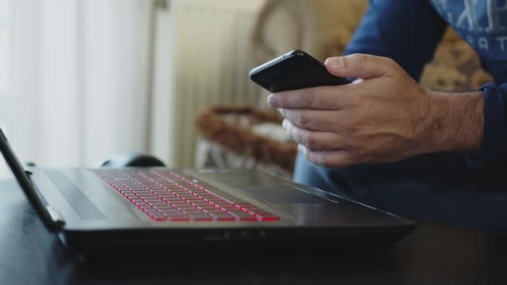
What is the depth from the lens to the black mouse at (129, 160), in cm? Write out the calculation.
Edge pixels: (100, 164), (164, 163)
Physical span parallel to the image plane ≈ 8.1 cm
Span in pixels = sqrt((164 - 100)^2 + (164 - 163)^2) = 64 px
Focal length ≈ 560 px
Distance from the camera = focal length * physical span / span in pixels = 560 * 8.1 / 64 = 70.9 cm
